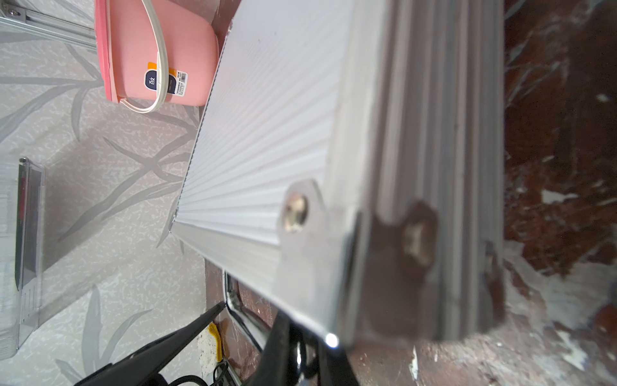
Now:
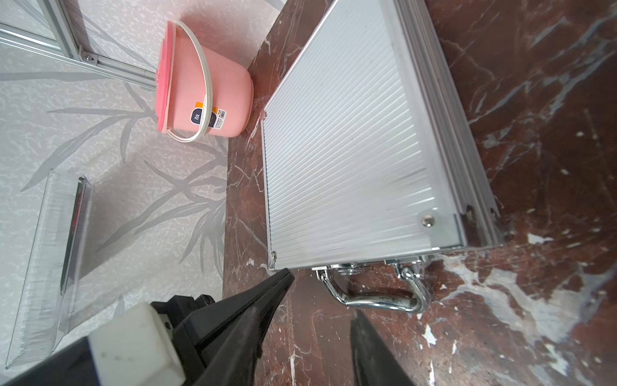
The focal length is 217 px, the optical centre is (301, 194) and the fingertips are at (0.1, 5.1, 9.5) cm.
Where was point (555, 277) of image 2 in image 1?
[578, 246]
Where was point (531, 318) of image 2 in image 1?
[540, 299]
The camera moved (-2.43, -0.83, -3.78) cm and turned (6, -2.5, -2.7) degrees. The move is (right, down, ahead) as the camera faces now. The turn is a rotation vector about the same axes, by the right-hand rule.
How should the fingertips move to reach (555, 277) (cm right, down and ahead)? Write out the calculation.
In image 1: (578, 246)
Lens distortion: small
Corrected for the turn = (578, 246) rotated by (-6, 2.5, 2.7) degrees = (612, 290)
Parallax in x = 612 − 555 = 57 px
Pixels from centre = 612 − 301 = 311 px
Depth = (focal length × move right − pixels from centre × move ahead) / parallax = (217 × (-2.43) − 311 × (-3.78)) / 57 = (-527.31 − (-1175.58)) / 57 = 648.27 / 57 = 11.4 cm
Right of the camera ≈ 13.5 cm
Down from the camera ≈ 4.1 cm
Offset = (right, down, depth) − fingertips = (13.5, 4.1, 11.4) − (0.1, 5.1, 9.5) = (13.4, -1.0, 1.9) cm
Between the fingers? no
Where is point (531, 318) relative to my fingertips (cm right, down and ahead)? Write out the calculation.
In image 1: (540, 299)
Lens distortion: small
Corrected for the turn = (540, 299) rotated by (-6, 2.5, 2.7) degrees = (572, 348)
Parallax in x = 572 − 531 = 41 px
Pixels from centre = 572 − 301 = 271 px
Depth = (focal length × move right − pixels from centre × move ahead) / parallax = (217 × (-2.43) − 271 × (-3.78)) / 41 = (-527.31 − (-1024.38)) / 41 = 497.07 / 41 = 12.1 cm
Right of the camera ≈ 12.9 cm
Down from the camera ≈ 6.5 cm
Offset = (right, down, depth) − fingertips = (12.9, 6.5, 12.1) − (0.1, 5.1, 9.5) = (12.8, 1.4, 2.6) cm
Between the fingers? no
